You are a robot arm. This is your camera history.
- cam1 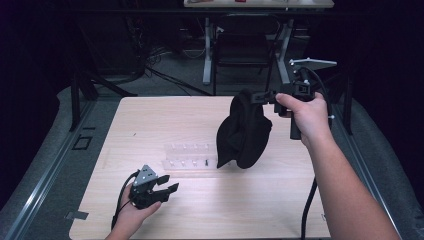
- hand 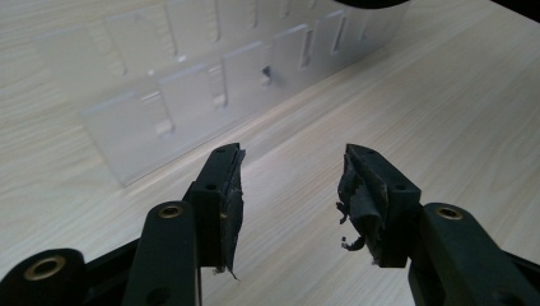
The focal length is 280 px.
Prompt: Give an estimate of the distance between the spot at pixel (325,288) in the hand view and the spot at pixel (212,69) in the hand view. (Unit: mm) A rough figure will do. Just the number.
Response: 137

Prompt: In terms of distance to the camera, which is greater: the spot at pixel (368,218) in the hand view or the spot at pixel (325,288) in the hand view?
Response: spot at pixel (325,288) in the hand view

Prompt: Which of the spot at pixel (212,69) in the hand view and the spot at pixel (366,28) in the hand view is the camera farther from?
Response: spot at pixel (366,28) in the hand view

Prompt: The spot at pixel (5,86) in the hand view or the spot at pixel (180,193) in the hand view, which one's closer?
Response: spot at pixel (180,193) in the hand view

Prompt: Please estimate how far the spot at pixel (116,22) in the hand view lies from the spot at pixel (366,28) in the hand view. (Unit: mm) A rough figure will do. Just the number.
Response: 197

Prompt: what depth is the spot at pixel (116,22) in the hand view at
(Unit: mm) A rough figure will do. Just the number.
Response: 167

